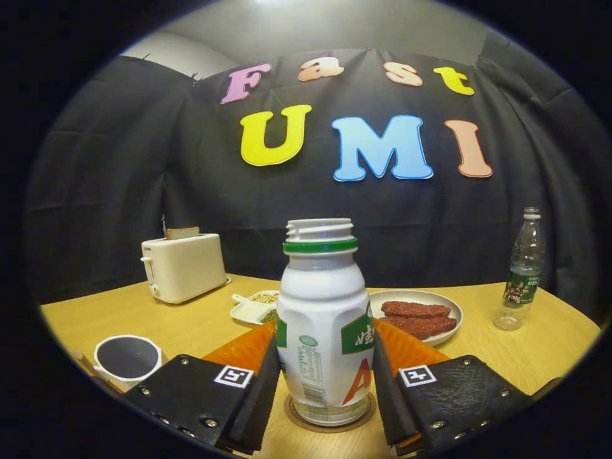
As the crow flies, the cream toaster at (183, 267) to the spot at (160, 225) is 72.1 cm.
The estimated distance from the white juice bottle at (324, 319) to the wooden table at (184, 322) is 38.6 cm.
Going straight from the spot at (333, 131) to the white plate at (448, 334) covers 76.5 cm.
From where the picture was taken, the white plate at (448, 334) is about 20.6 cm away.
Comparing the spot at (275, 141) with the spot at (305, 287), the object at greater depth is the spot at (275, 141).
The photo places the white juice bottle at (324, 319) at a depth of 8.8 cm.
